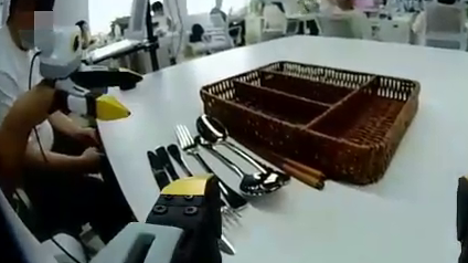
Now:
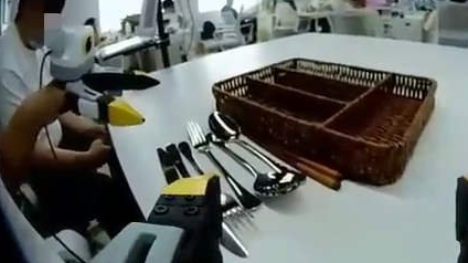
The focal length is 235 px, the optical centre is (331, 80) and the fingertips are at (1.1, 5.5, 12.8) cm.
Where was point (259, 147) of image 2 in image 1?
[245, 148]
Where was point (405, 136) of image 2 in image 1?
[386, 137]
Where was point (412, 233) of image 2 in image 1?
[394, 231]
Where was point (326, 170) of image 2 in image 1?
[309, 171]
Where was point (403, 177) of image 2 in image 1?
[384, 177]
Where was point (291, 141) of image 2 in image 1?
[276, 143]
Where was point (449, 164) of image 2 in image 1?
[433, 163]
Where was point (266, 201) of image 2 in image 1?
[252, 201]
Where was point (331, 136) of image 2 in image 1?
[314, 137]
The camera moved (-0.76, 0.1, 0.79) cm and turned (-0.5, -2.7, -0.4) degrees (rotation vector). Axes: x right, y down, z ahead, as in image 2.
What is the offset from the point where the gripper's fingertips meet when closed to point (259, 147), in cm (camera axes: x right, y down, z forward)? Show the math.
In image 1: (245, 148)
Lens distortion: small
Without the rotation = (245, 148) rotated by (0.5, 2.7, 0.4) degrees = (257, 144)
Shift in y = 144 - 147 = -3 px, too small to triangulate
Depth ~ 31.3 cm
Right of the camera ~ -10.3 cm
Down from the camera ~ 9.5 cm
Offset = (right, down, depth) - fingertips = (-10.3, 9.5, 31.3) - (1.1, 5.5, 12.8) = (-11.4, 4.0, 18.5) cm
Between the fingers? no
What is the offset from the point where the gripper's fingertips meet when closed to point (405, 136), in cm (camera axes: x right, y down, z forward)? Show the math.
In image 1: (386, 137)
Lens distortion: small
Without the rotation = (386, 137) rotated by (0.5, 2.7, 0.4) degrees = (397, 136)
Shift in x = 397 - 405 = -8 px, too small to triangulate
Depth ~ 24.2 cm
Right of the camera ~ 8.0 cm
Down from the camera ~ 6.1 cm
Offset = (right, down, depth) - fingertips = (8.0, 6.1, 24.2) - (1.1, 5.5, 12.8) = (6.9, 0.6, 11.4) cm
Between the fingers? no
